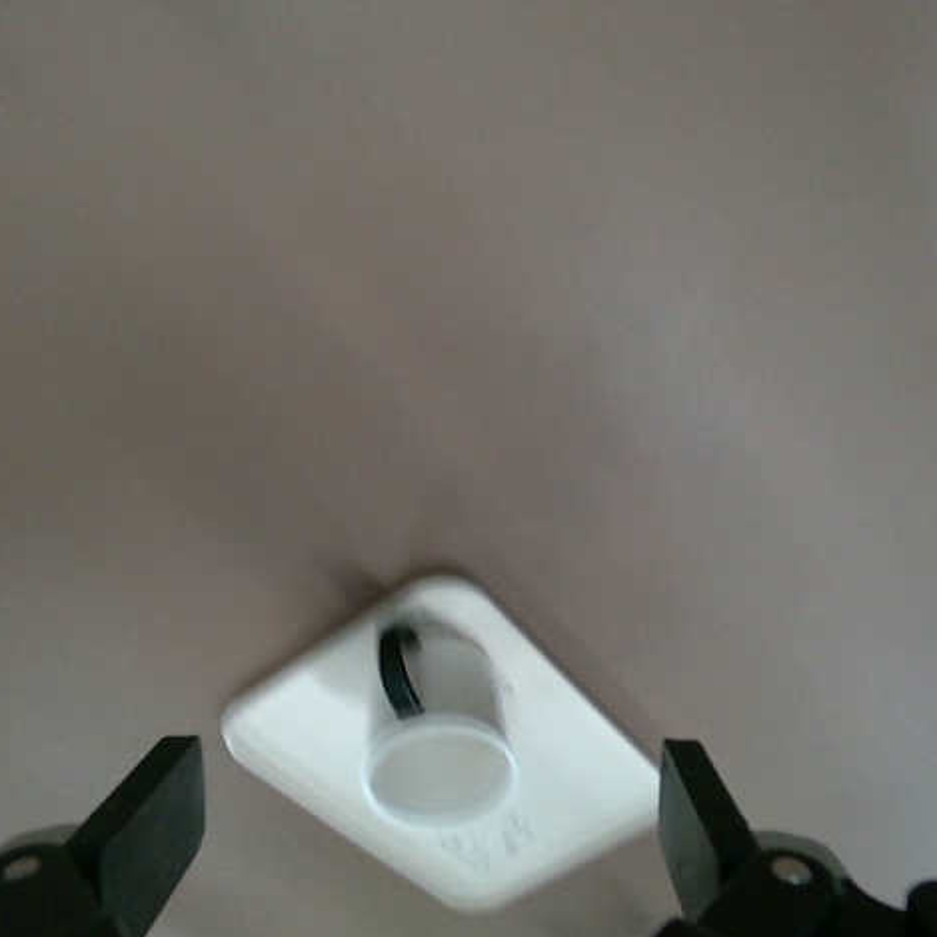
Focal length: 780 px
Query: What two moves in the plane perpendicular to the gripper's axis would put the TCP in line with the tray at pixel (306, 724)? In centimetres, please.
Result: left by 11.4 cm, down by 13.9 cm
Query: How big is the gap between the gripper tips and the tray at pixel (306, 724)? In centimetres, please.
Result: 41.5 cm
